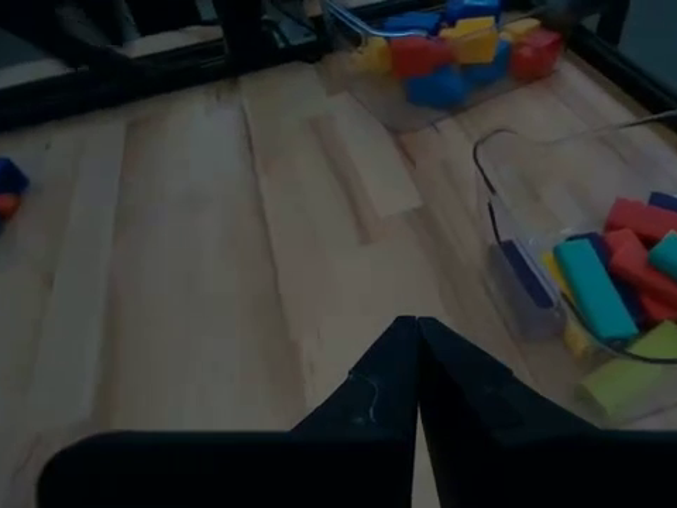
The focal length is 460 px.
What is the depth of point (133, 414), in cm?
30.1
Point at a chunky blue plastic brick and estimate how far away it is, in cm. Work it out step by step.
Position in the image: (481, 75)
Endpoints: (468, 82), (510, 52)
Apparent size = √((510 - 468)² + (82 - 52)²) = 52 px
Real size ≈ 5.8 cm
Depth = focal length · real size / apparent size = 460 · 5.8 / 52 = 51.3 cm
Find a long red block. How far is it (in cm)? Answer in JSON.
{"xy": [650, 220], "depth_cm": 32.9}
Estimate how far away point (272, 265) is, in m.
0.371
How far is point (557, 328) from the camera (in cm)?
30.1
